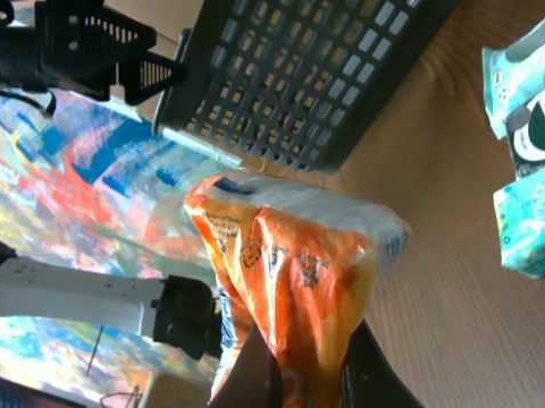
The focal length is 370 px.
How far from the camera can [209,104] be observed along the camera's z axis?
51.2 centimetres

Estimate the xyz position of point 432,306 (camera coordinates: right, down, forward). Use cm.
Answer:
(12.2, 7.8, 27.2)

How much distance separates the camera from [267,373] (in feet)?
0.203

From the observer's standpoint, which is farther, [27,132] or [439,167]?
[27,132]

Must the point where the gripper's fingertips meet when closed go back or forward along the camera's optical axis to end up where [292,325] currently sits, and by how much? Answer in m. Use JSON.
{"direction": "back", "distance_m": 0.031}

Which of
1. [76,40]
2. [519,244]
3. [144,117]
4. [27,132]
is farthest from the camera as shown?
[27,132]

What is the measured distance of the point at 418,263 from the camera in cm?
30.8

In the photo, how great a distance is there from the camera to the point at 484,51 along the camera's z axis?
0.933 ft

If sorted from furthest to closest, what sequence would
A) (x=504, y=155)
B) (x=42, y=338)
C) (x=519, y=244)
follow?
1. (x=42, y=338)
2. (x=504, y=155)
3. (x=519, y=244)

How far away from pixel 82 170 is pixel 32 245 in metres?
0.369

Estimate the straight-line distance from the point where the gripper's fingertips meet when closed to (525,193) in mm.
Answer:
175

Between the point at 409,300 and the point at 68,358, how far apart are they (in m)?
1.654

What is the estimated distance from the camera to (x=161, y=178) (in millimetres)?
1064

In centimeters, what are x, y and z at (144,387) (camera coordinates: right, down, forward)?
(-54.5, 78.8, 161.7)

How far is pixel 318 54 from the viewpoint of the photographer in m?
0.476

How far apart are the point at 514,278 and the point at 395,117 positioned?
298mm

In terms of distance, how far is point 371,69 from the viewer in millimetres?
488

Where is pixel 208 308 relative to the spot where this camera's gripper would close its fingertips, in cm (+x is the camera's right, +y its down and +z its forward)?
(-9.2, 10.8, 41.1)

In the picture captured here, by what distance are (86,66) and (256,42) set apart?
22.1cm

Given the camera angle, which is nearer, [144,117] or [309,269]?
[309,269]

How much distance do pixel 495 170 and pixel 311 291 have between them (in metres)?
0.264

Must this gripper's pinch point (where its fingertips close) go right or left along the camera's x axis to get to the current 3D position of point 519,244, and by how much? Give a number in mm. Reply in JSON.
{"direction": "right", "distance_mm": 126}

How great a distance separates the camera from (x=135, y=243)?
1204 millimetres

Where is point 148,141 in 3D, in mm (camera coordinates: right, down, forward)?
(-330, -168, 1006)

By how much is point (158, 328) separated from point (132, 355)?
120.7 centimetres

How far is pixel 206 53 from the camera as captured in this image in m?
0.464

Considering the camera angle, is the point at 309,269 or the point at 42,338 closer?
the point at 309,269
